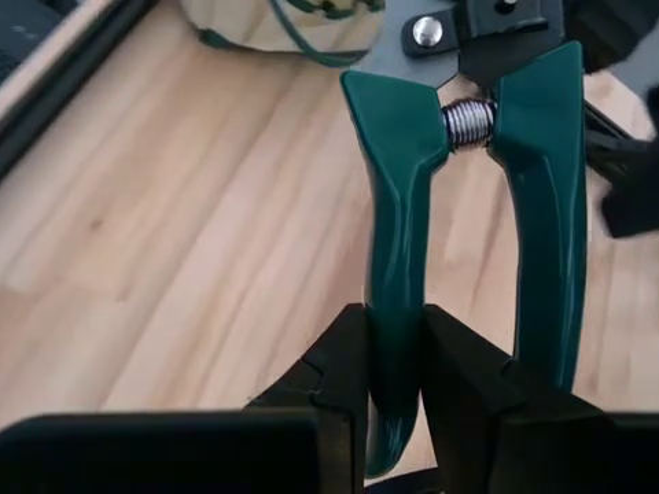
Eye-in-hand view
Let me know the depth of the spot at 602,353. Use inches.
19.0 inches
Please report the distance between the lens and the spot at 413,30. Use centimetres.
8.8 centimetres
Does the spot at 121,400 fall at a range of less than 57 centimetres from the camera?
Yep
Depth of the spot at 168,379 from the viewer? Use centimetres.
32.4 centimetres
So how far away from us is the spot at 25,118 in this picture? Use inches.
12.8 inches
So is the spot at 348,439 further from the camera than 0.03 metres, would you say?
Yep
